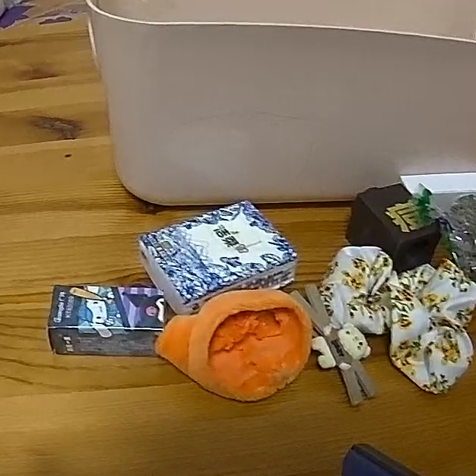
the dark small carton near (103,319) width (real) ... 3.1 centimeters.
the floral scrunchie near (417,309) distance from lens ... 23.2 centimeters.
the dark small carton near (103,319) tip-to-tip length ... 4.9 centimeters.
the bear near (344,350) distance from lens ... 23.4 centimeters.
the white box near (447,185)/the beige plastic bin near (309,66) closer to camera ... The beige plastic bin.
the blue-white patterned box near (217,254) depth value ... 25.8 centimeters.
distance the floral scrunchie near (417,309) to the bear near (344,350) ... 3.8 centimeters.
